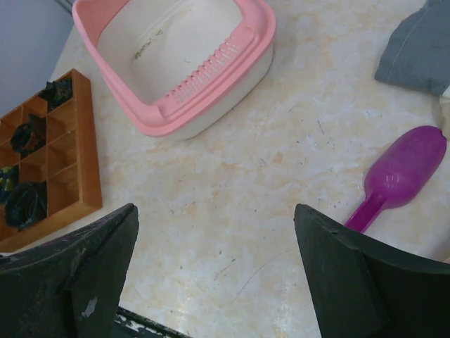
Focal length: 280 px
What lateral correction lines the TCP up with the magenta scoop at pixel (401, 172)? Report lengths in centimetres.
20.5 centimetres right
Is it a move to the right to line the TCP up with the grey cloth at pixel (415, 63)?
Yes
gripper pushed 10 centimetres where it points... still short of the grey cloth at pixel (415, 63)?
Yes
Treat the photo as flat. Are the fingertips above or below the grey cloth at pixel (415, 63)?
Below
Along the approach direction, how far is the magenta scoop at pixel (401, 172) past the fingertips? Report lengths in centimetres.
About 11.8 centimetres
